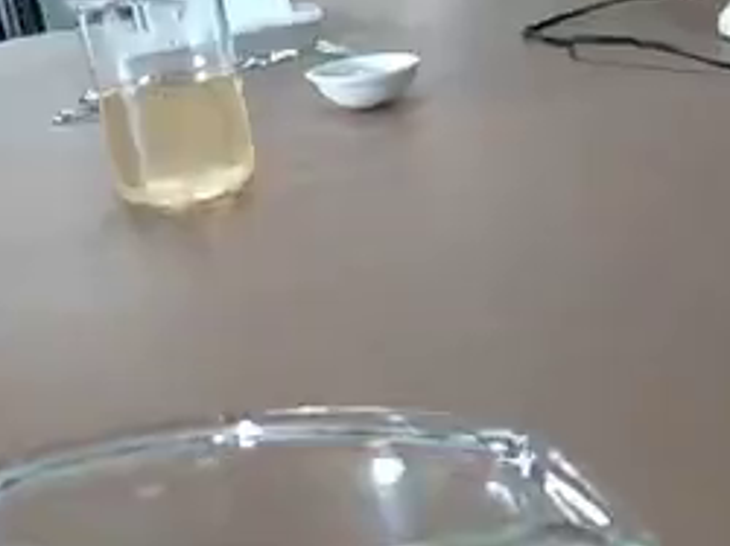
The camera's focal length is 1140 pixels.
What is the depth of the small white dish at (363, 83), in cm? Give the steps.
Actual span ~ 5.7 cm
Edge pixels: (317, 87), (413, 76)
Apparent span = sqrt((413 - 317)**2 + (87 - 76)**2) = 97 px
Distance from the camera = focal length * actual span / apparent span = 1140 * 5.7 / 97 = 67.0 cm
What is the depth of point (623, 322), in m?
0.33
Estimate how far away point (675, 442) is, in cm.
26.1
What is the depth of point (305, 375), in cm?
33.3
